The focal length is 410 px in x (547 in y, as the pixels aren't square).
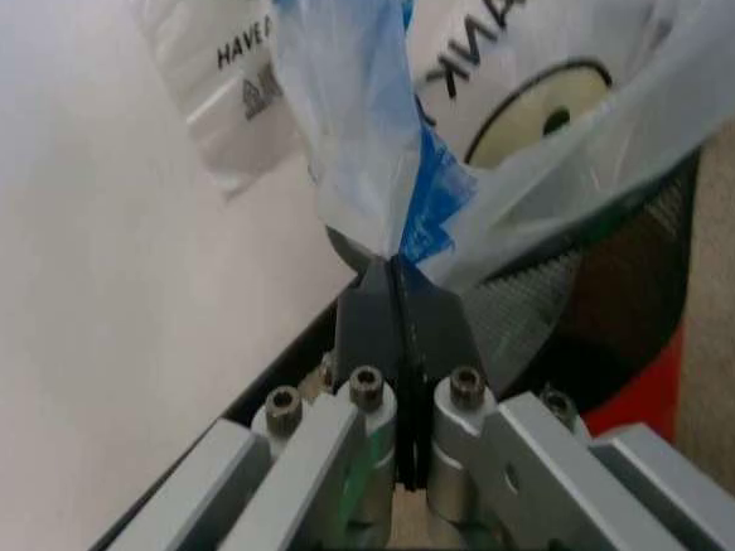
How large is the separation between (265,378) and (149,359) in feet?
0.506

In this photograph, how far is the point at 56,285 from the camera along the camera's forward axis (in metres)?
0.437

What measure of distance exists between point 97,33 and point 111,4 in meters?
0.026

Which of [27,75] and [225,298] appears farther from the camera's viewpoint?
[225,298]

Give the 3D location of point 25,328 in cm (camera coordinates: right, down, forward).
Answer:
(-37.2, 4.3, 43.1)

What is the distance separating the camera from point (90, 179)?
1.419 feet

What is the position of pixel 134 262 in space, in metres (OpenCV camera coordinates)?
(-0.274, -0.011, 0.471)

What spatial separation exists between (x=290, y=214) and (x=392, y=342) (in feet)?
1.552

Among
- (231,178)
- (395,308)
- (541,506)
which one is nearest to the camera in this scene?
(541,506)

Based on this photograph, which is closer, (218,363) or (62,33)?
(62,33)

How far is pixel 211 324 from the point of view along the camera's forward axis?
53.4cm

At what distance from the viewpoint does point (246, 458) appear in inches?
2.93

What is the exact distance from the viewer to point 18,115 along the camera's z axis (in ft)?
1.284

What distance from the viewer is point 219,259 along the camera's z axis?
0.521 metres

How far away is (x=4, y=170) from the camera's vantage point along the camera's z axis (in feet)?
1.297

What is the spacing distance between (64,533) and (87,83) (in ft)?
1.344

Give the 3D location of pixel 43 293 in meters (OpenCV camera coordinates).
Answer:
(-0.353, 0.014, 0.433)

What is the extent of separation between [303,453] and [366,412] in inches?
0.78

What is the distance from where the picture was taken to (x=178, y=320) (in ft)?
1.679

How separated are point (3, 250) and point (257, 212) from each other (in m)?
0.266

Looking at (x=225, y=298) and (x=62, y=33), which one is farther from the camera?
(x=225, y=298)

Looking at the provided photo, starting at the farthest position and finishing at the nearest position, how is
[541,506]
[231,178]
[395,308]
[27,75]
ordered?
[231,178] > [27,75] > [395,308] > [541,506]

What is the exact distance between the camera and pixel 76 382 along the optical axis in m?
0.468
